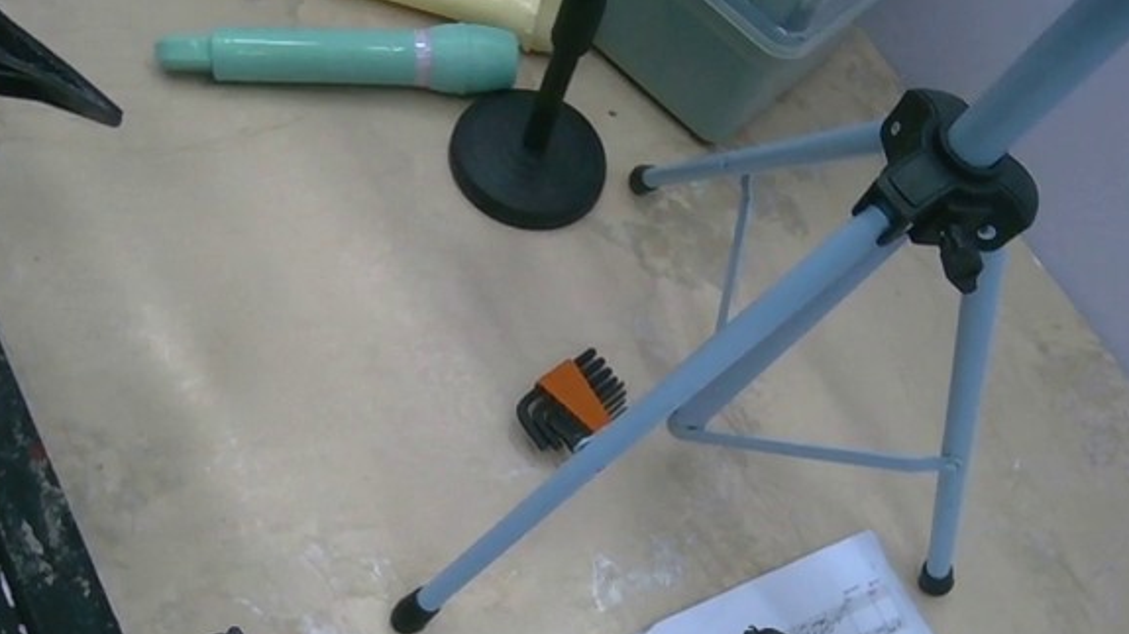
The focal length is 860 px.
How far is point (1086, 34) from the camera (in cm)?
23.5
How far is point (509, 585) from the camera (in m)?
0.484
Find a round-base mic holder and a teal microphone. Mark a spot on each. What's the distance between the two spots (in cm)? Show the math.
Round-base mic holder: pixel (537, 189), depth: about 56.7 cm
Teal microphone: pixel (454, 57), depth: about 56.7 cm
Gap in the image plane: about 10.4 cm
Depth gap = 56.7 - 56.7 = 0.0 cm
Distance = sqrt(gap in the image plane^2 + depth gap^2) = sqrt(10.4^2 + 0.0^2) = 10.4 cm
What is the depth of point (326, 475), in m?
0.485
